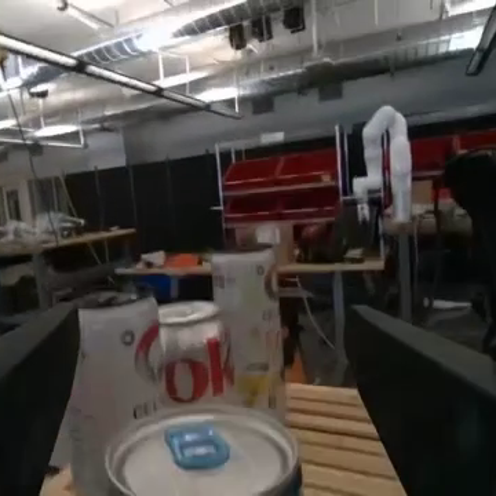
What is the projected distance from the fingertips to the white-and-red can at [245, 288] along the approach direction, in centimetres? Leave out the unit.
23.8
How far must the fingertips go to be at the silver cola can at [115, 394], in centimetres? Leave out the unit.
12.9
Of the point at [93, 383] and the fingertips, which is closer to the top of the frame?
the fingertips
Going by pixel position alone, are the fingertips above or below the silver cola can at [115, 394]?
above
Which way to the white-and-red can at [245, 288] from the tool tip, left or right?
right
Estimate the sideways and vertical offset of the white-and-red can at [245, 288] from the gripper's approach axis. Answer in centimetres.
right: 4.0, down: 9.8
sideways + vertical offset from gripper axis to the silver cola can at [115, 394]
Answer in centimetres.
left: 4.4, down: 8.5
